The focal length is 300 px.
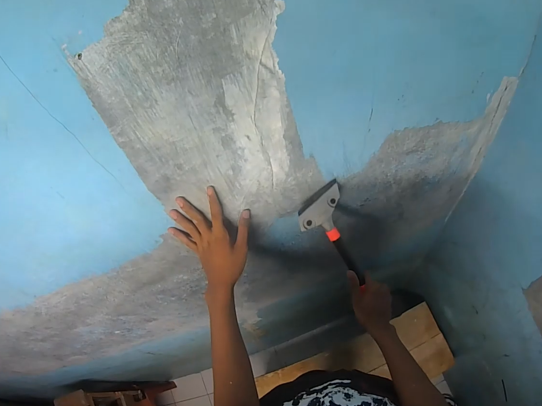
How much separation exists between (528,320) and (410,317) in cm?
76.9

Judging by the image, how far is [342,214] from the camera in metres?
0.68

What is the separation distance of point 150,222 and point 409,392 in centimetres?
53.7

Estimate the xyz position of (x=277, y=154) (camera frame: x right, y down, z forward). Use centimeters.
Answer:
(1.0, -7.3, 44.4)

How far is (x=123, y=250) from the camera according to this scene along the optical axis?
48.7 centimetres

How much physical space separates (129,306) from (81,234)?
34.6 centimetres

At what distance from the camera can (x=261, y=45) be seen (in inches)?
11.54

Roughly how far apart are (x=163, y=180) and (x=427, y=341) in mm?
1553

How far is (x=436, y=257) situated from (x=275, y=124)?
119.7 centimetres

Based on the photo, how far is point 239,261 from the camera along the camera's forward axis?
1.609 feet

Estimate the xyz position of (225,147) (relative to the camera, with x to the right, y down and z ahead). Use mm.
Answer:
(-62, -76, 396)

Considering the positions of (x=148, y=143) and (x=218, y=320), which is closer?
(x=148, y=143)

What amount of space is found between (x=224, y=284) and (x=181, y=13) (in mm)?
395

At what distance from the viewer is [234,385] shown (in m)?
0.40

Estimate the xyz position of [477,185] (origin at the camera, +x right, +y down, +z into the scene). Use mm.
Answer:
(683, -71, 811)

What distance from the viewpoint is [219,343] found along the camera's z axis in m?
0.43

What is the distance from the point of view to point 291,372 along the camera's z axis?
1.36 m

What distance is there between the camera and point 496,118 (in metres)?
0.57

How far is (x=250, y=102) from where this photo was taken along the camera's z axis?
35.1 cm
